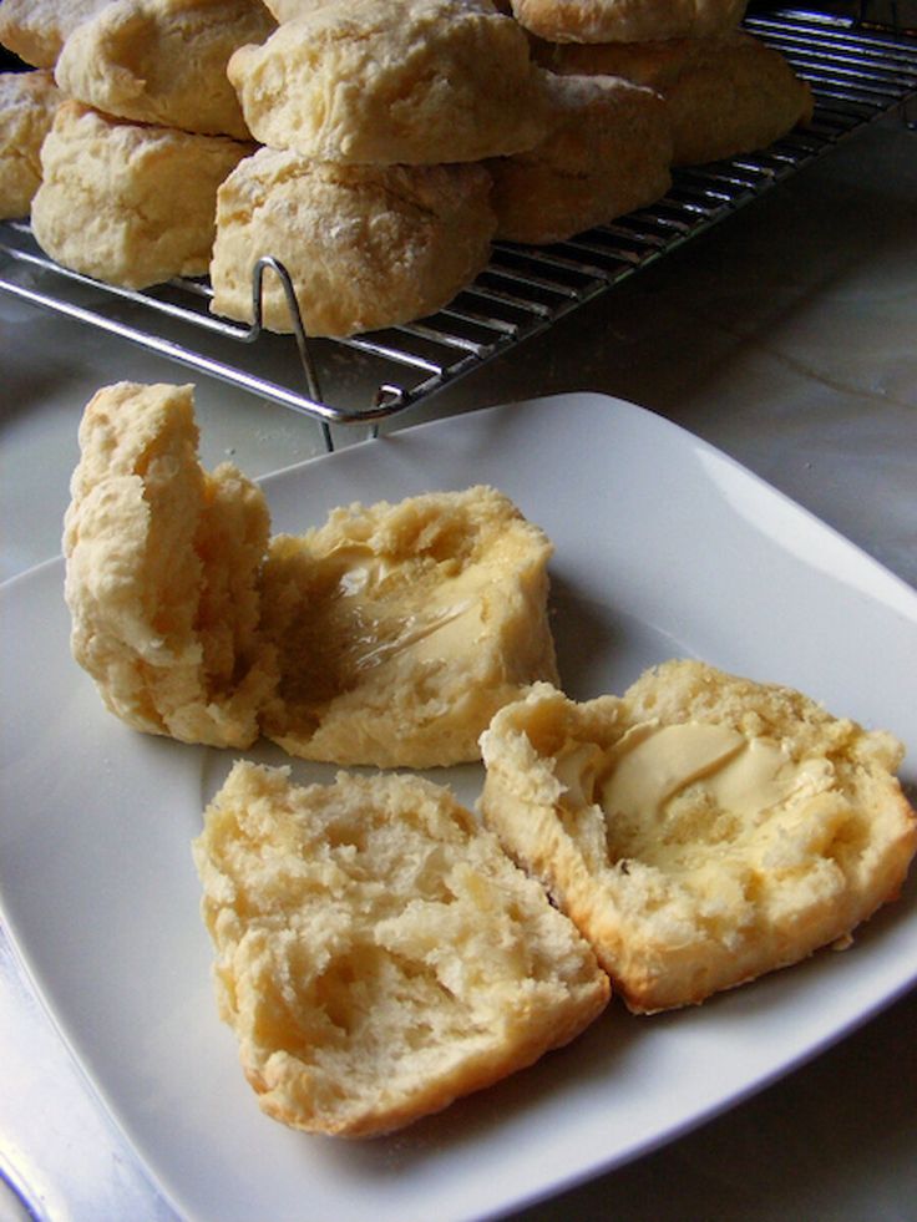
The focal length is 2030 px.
1. Verify: width of the biscuit seen at (380, 949) > 4 cm?
yep
2. Let me know the depth of the biscuit seen at (380, 949). Use a full sentence.
Along the camera's viewing axis, the biscuit seen at (380, 949) is 32.8 cm out.
